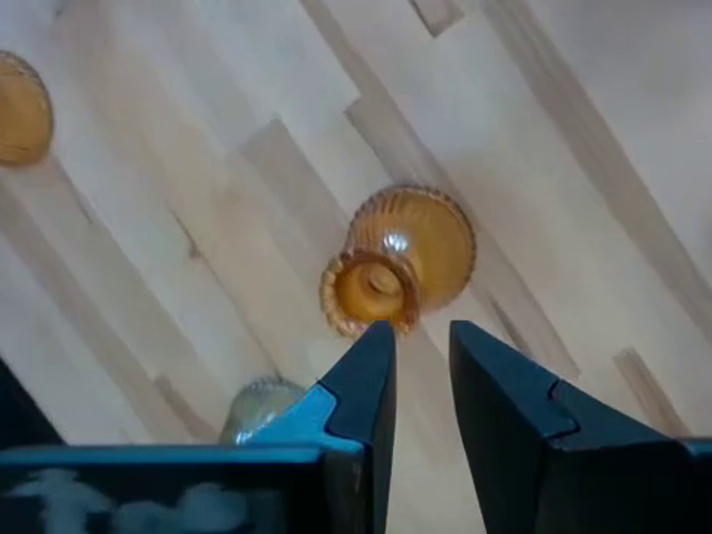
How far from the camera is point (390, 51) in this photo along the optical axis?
0.236 metres

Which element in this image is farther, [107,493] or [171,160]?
[171,160]

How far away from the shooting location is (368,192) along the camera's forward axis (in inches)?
10.05

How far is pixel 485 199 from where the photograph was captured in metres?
0.239

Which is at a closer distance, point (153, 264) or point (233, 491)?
point (233, 491)

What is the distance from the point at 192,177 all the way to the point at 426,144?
0.448 feet

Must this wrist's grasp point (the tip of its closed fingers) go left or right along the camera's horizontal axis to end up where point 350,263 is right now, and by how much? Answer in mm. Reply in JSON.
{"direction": "left", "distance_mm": 19}

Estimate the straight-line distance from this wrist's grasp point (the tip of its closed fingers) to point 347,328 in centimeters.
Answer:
7.3

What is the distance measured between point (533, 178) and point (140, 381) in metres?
0.277

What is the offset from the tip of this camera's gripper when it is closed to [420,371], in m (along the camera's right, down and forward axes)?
(0.019, 0.041, 0.162)

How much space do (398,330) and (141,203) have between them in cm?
19.8

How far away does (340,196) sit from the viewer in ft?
0.854

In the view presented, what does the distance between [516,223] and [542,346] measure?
67mm

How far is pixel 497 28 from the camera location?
8.65 inches

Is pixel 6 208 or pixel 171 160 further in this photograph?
pixel 6 208

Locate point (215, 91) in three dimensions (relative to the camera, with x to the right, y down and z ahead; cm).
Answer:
(-7.6, -9.6, 26.7)

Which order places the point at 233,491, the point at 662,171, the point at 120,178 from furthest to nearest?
the point at 120,178 → the point at 662,171 → the point at 233,491

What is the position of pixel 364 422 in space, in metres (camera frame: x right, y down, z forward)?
(0.001, 0.020, 0.064)

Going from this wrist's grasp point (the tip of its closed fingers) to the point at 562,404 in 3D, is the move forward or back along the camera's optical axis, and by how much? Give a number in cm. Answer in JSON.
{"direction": "back", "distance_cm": 4.3}

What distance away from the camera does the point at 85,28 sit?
0.281 m

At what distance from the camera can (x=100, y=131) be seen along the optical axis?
29.3 cm

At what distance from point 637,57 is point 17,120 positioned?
1.097ft

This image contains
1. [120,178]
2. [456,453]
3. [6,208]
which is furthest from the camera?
[6,208]

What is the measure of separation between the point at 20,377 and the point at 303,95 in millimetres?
292

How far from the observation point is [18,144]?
297 millimetres

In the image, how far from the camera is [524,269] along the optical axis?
0.241 metres

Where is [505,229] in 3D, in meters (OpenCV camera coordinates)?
(0.076, -0.019, 0.239)
